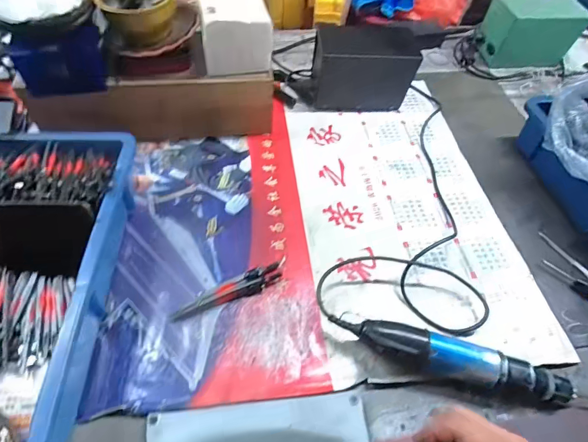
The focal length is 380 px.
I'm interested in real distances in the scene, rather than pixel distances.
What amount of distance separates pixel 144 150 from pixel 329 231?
309 mm

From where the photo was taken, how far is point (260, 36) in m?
0.50

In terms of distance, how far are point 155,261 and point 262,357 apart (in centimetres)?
17.9

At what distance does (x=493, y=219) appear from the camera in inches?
20.86

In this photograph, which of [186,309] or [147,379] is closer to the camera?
[147,379]

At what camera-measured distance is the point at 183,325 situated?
0.41 meters

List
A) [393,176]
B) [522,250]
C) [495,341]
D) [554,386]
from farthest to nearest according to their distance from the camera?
[393,176] → [522,250] → [495,341] → [554,386]

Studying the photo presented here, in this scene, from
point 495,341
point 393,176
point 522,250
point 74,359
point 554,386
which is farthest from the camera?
point 393,176

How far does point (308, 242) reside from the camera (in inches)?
19.29

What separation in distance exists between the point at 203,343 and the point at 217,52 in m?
0.37

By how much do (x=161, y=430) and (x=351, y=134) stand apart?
0.49 meters

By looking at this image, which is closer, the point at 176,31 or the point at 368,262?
the point at 368,262

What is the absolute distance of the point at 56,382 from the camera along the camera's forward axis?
29.9 cm

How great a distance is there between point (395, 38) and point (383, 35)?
21mm

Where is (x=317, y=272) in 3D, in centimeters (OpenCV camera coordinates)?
(2.8, 6.2, 46.0)

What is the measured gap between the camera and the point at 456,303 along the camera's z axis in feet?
1.50

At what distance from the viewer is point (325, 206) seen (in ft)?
1.74

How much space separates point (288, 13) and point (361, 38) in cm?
41.1

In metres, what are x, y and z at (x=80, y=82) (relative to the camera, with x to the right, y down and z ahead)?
(-0.274, -0.178, 0.485)

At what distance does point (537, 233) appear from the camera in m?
0.52

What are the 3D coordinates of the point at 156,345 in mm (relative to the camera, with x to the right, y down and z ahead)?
(-145, 131, 397)

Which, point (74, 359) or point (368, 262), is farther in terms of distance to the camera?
point (368, 262)

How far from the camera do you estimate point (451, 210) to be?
1.756 ft
